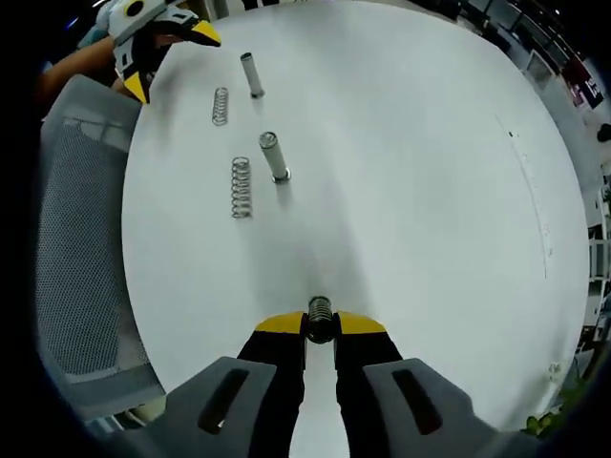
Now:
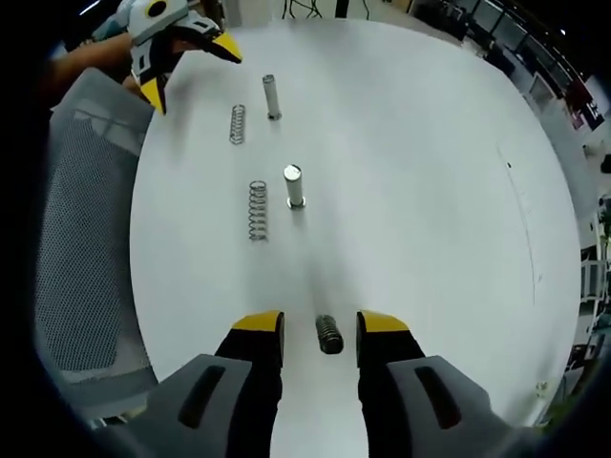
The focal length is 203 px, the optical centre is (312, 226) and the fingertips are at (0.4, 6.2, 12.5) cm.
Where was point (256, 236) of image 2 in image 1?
[239, 214]
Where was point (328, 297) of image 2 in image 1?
[320, 275]
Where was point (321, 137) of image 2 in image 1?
[306, 111]
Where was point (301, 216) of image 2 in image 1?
[286, 189]
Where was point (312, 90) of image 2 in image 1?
[296, 67]
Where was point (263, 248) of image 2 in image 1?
[248, 225]
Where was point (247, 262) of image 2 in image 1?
[232, 241]
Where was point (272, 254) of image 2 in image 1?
[257, 230]
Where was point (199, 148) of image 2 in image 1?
[184, 134]
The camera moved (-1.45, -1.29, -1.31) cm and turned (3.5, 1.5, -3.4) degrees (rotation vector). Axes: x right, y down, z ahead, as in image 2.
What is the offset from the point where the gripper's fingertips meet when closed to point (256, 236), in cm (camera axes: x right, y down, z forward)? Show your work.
Match in image 1: (239, 214)
Lens distortion: too large to triangulate
Depth by eye ≈ 17.5 cm
Right of the camera ≈ -5.0 cm
Down from the camera ≈ 0.9 cm
From the fingertips = (right, down, depth) - fingertips = (-5.0, 0.9, 17.5) - (0.4, 6.2, 12.5) = (-5.4, -5.3, 5.0) cm
Would the fingertips close on that exact spot? no
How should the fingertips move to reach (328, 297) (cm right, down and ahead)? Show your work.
Match in image 1: (320, 275)
Lens distortion: small
With the camera's turn undone = (320, 275) rotated by (-3.5, -1.5, 3.4) degrees = (311, 289)
Disparity in x = 311 - 328 = -17 px
Pixels from centre = 311 - 312 = -1 px
Depth = (focal length × move right - pixels from centre × move ahead) / disparity = (203 × (-1.45) - (-1) × (-1.31)) / (-17) = (-294.35 - 1.31) / (-17) = -295.66 / (-17) = 17.4 cm
Right of the camera ≈ 1.5 cm
Down from the camera ≈ 6.3 cm
From the fingertips = (right, down, depth) - fingertips = (1.5, 6.3, 17.4) - (0.4, 6.2, 12.5) = (1.1, 0.1, 4.9) cm
Would the fingertips close on that exact spot? no
